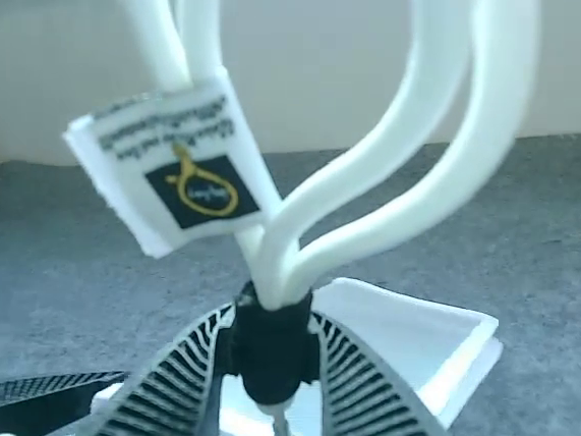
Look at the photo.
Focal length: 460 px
How much distance lies between the spot at pixel [386, 260] and the spot at pixel [399, 171], point to point? (Unit: mm) Answer: 141 mm
How much distance lies between the spot at pixel [183, 272] and the spot at pixel [114, 73], point to point? (Unit: mm) Answer: 293 mm
How much distance lies between the spot at pixel [564, 106] and the spot at pixel [379, 365], point to point? (Unit: mm) Answer: 480 mm
distance camera the spot at pixel [564, 106]
(Unit: mm) Answer: 472 mm
How much further away from here is the spot at pixel [183, 272] than the spot at pixel [379, 365]? (Unit: mm) Answer: 344 mm
